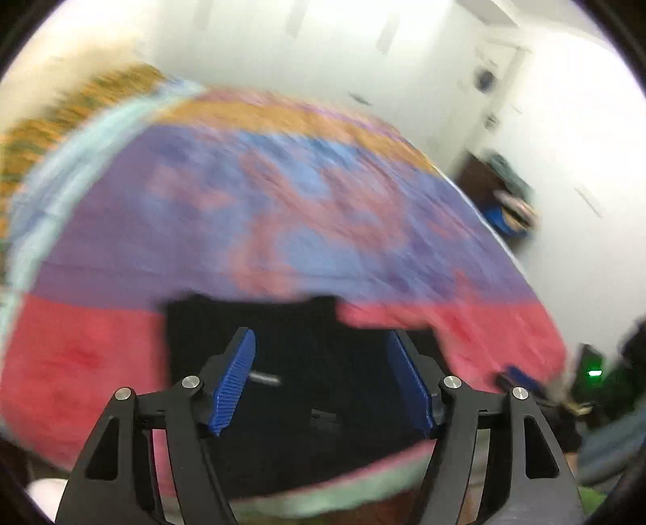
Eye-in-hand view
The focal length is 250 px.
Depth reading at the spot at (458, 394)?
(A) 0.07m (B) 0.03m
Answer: (A) 0.07m
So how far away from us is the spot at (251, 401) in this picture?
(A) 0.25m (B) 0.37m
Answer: (A) 0.25m
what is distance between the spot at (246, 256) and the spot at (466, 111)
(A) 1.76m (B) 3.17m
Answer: (B) 3.17m
